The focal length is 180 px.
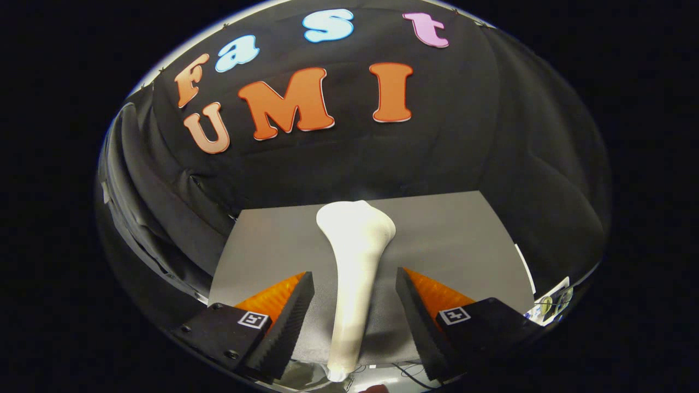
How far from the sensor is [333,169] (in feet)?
2.75

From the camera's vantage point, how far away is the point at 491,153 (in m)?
0.73

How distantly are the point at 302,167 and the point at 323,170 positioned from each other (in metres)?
0.10

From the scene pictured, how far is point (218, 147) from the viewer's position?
68.8 centimetres

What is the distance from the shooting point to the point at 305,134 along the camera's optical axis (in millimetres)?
701

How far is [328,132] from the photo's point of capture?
70.8 centimetres

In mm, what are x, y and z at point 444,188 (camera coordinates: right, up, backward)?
(514, 77, -915)

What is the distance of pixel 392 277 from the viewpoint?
0.725ft

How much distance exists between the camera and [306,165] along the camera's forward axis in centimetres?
81.5

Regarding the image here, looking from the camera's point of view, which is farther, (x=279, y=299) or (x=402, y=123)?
(x=402, y=123)

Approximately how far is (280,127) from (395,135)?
1.699 ft

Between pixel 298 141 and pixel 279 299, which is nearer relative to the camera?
pixel 279 299

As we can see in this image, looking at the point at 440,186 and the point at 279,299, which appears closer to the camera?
the point at 279,299

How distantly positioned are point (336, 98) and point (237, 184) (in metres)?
0.79

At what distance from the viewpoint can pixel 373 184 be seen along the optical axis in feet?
2.96

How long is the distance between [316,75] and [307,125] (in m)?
0.27

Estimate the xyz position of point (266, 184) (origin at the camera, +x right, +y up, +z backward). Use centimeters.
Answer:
(-48.9, 9.9, -88.6)

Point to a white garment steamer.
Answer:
(355,234)
